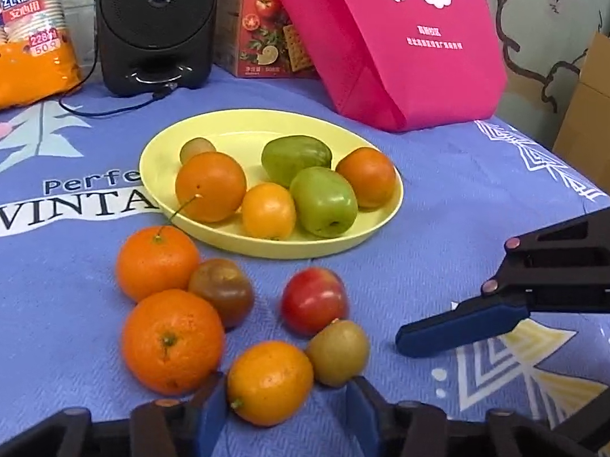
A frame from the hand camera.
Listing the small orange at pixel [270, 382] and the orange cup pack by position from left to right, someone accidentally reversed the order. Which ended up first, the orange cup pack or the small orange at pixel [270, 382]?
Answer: the small orange
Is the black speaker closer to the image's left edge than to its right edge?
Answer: yes
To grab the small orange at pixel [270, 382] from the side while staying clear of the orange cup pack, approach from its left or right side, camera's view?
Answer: right
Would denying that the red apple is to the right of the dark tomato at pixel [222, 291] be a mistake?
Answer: yes
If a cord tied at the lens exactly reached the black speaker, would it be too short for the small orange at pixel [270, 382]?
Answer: no
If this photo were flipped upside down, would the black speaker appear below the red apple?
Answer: yes
